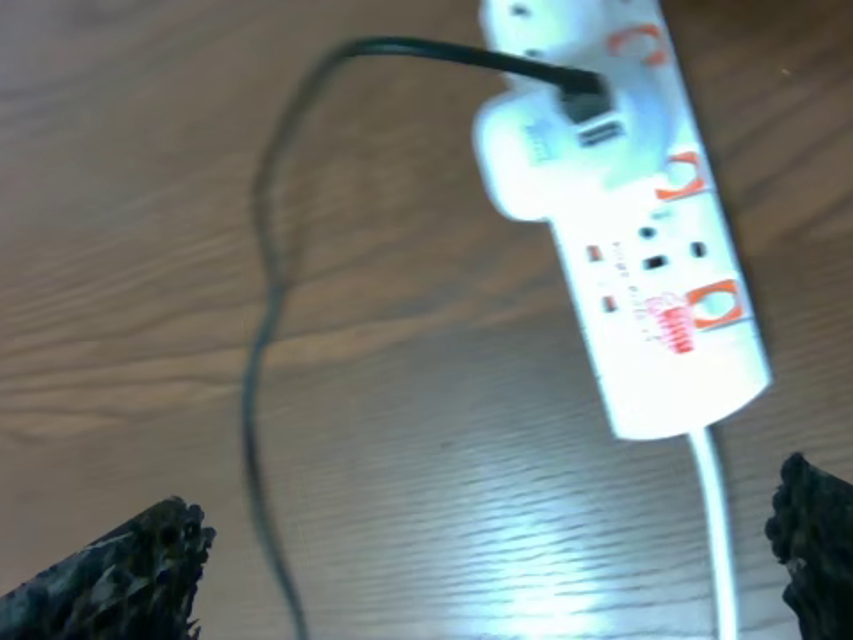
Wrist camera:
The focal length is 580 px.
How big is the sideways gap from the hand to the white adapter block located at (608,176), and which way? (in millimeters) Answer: Around 52 millimeters right.
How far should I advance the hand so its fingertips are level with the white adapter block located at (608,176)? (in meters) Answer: 0.140 meters.
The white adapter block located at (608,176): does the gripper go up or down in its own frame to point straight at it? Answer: The gripper should go up.
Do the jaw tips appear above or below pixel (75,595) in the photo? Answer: The jaw tips appear above pixel (75,595) in the photo.
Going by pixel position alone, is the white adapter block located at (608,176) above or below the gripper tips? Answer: The white adapter block located at (608,176) appears above the gripper tips in the picture.
